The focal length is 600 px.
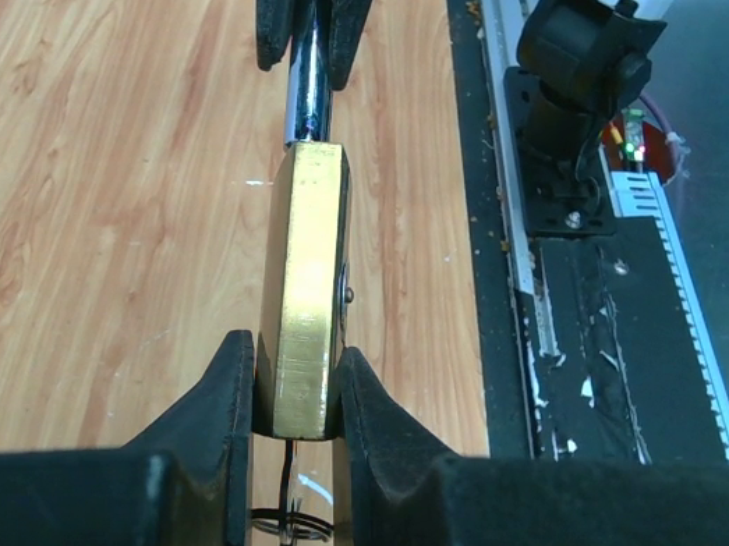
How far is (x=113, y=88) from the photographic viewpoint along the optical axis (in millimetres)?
573

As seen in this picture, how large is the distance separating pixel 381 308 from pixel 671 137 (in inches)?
12.42

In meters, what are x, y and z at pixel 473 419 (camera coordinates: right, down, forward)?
(0.071, 0.098, 0.408)

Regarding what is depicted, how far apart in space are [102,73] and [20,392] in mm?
341

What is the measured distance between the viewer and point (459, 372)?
1.400 feet

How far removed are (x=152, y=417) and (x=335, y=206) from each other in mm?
345

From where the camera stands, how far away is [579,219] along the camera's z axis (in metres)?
0.497

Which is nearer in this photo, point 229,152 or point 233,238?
point 233,238

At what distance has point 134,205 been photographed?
493 mm

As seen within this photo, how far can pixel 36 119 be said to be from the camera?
54.6 centimetres

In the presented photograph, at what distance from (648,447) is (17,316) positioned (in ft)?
1.484

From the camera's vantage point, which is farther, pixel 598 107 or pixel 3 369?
pixel 598 107

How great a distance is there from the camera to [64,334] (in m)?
0.425

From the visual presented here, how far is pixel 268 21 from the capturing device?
11.1cm

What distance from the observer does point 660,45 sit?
2.069 ft

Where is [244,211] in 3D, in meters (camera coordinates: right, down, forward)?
(-0.101, -0.052, 0.496)

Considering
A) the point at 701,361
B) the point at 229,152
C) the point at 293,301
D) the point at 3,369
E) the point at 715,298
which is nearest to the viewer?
the point at 293,301

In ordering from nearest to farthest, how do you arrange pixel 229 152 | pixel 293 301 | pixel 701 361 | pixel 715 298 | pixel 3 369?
pixel 293 301
pixel 3 369
pixel 701 361
pixel 715 298
pixel 229 152

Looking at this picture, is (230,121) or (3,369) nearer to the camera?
(3,369)

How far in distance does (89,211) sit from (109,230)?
0.030 metres

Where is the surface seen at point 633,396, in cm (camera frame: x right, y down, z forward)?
(17.9, 8.3, 42.2)

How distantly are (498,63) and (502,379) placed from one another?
0.336m

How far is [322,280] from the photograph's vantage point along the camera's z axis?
96 mm
